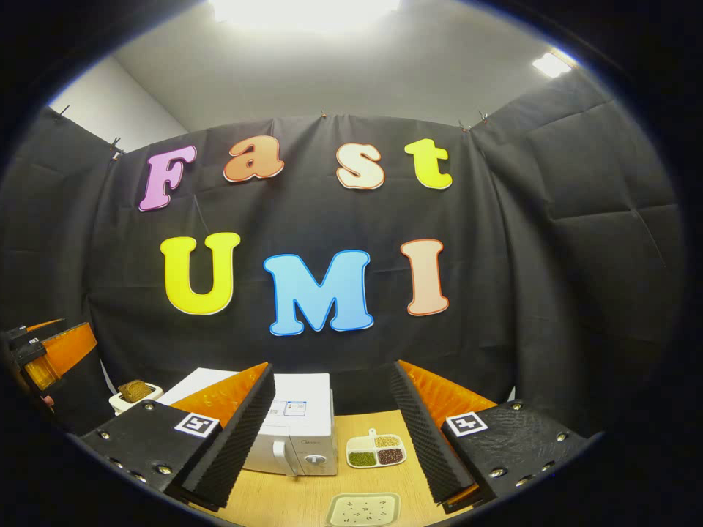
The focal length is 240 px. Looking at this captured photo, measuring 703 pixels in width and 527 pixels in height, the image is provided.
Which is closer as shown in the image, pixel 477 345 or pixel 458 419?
pixel 458 419

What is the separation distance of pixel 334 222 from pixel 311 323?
39.0cm

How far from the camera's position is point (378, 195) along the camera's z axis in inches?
31.99

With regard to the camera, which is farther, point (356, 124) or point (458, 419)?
point (356, 124)

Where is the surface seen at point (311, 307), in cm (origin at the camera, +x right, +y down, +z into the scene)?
(-12.8, 16.1, 73.9)

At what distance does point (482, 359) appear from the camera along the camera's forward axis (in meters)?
0.733

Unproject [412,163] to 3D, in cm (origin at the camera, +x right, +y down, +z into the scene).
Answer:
(25.3, -45.7, 84.6)

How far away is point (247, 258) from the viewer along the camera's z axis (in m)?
0.716

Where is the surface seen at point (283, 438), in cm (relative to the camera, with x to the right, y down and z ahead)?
(-11.5, 36.0, 29.8)

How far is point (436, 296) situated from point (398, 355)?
0.895 ft

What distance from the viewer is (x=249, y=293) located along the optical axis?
705 millimetres

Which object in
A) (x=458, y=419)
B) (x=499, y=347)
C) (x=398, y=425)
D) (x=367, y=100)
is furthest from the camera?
(x=367, y=100)

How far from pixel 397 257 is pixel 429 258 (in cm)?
12.2

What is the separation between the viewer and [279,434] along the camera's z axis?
299 mm

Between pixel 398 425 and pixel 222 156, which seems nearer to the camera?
pixel 398 425

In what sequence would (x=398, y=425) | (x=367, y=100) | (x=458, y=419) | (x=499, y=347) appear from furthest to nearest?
1. (x=367, y=100)
2. (x=499, y=347)
3. (x=398, y=425)
4. (x=458, y=419)

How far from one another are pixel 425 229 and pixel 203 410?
0.852m

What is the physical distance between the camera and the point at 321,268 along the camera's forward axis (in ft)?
2.486

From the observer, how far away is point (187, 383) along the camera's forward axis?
422 mm

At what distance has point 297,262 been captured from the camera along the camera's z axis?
745mm

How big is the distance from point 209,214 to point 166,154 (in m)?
0.448

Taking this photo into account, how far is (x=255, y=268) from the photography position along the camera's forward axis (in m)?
0.718

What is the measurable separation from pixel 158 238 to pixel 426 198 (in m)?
1.030
